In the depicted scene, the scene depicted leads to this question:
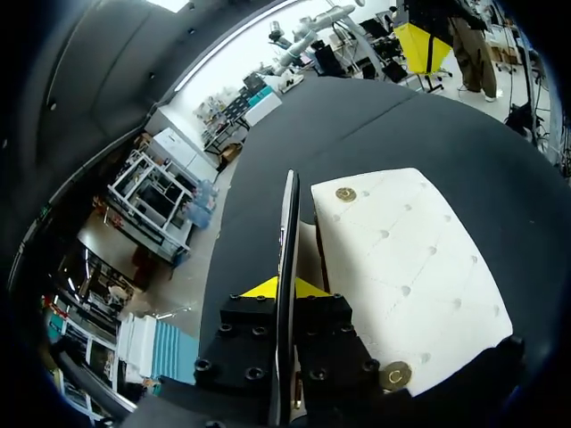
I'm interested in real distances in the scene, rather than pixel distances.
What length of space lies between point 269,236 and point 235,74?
5531mm

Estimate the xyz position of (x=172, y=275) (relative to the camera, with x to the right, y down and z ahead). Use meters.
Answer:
(-2.143, 1.198, 2.996)

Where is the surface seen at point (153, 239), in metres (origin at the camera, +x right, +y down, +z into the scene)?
(-2.269, 0.471, 2.673)

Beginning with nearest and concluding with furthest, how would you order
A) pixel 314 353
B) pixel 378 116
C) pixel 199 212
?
pixel 314 353
pixel 378 116
pixel 199 212

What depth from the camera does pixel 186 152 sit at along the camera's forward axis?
432.4 cm

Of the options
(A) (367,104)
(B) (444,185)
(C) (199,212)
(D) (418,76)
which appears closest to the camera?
(B) (444,185)

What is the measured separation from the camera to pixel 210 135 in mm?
4885

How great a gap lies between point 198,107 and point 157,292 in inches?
195.54

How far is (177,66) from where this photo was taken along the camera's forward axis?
3.38m

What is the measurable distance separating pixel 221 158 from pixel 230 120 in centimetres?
110.5

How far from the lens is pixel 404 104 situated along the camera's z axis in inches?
12.99

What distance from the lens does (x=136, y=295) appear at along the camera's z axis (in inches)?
119.71

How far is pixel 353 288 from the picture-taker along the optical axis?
110 millimetres

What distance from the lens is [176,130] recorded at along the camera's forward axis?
14.228 feet

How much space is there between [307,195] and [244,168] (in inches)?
18.65

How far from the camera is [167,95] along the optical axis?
13.063ft

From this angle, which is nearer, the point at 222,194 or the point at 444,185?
the point at 444,185

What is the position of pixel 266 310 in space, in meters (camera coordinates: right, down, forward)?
(-0.008, 0.044, 0.075)

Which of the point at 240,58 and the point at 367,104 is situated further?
the point at 240,58

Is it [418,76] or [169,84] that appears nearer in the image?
[418,76]

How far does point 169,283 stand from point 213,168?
3.30m

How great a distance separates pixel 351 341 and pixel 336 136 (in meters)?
0.46

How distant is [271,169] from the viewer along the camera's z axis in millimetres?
564
